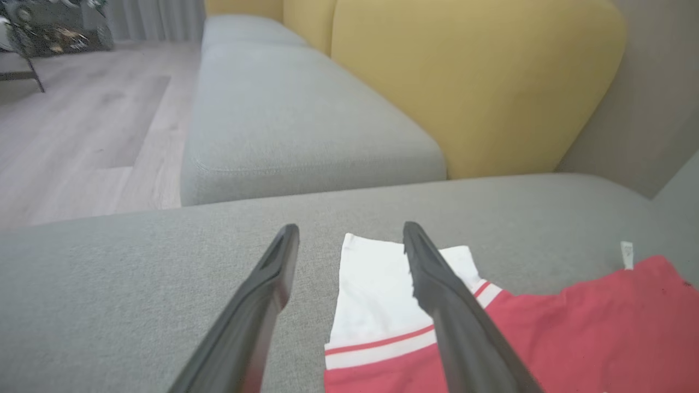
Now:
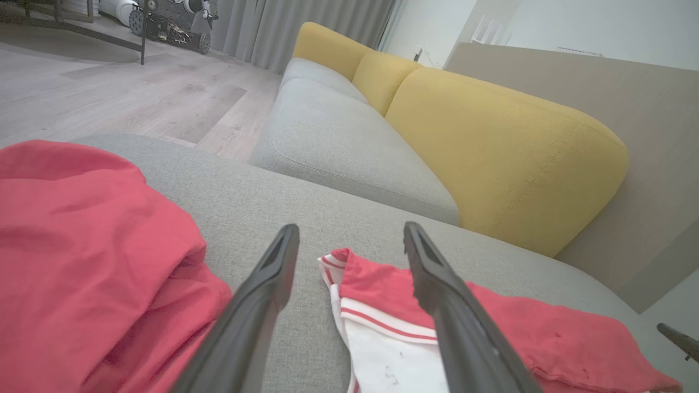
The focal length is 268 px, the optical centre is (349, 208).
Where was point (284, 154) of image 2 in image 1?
[212, 166]
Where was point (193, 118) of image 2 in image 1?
[120, 135]
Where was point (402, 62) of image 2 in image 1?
out of view
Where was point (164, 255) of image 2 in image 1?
out of view
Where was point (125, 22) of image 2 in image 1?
[7, 46]
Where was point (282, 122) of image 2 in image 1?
[201, 119]
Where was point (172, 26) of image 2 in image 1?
[61, 31]
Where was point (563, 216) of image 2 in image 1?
[562, 120]
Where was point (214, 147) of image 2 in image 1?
[155, 161]
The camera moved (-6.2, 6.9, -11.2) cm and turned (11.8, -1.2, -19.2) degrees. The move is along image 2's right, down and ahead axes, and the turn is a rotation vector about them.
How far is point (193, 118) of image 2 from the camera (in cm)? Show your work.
Match in image 1: (120, 135)
Lens distortion: too large to triangulate
Estimated depth ≈ 132.3 cm
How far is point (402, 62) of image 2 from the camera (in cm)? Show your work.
Match in image 1: out of view, so can't triangulate
Estimated depth ≈ 164.2 cm
